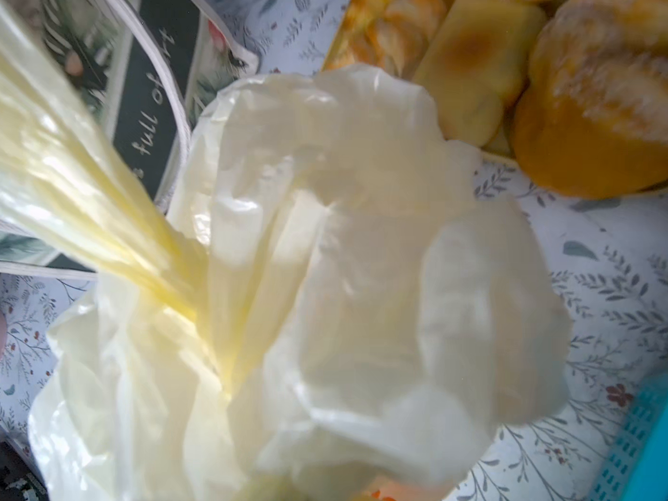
The estimated depth of the point at (6, 396) from the camera is 17 in.
In this image, the depth of the point at (139, 54) is roughly 10 in.
The camera is separated from the point at (257, 435) by 3 in.
